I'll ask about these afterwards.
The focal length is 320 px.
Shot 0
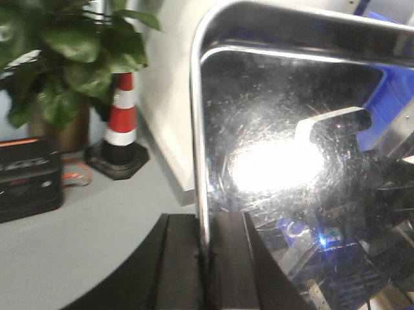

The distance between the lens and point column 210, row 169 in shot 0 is 172 millimeters.
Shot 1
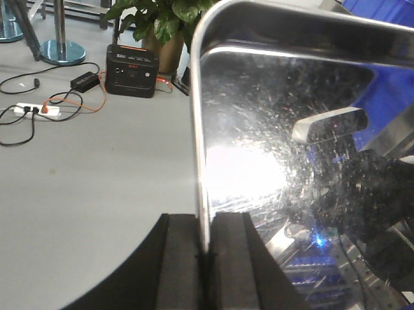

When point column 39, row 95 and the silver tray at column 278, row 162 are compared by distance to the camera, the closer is the silver tray at column 278, row 162.
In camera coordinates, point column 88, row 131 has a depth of 1569 millimeters.
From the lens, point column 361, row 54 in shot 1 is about 227 millimeters away.
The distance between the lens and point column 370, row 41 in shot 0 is 212 millimeters.
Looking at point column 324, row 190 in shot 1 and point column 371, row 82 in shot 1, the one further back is point column 371, row 82 in shot 1.
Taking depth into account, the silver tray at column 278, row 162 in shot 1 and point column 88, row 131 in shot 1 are 1513 millimeters apart.
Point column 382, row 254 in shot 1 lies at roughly 230 millimeters from the camera.
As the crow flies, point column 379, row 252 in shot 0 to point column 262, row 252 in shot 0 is 160 millimeters.
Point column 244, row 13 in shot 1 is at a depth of 185 millimeters.
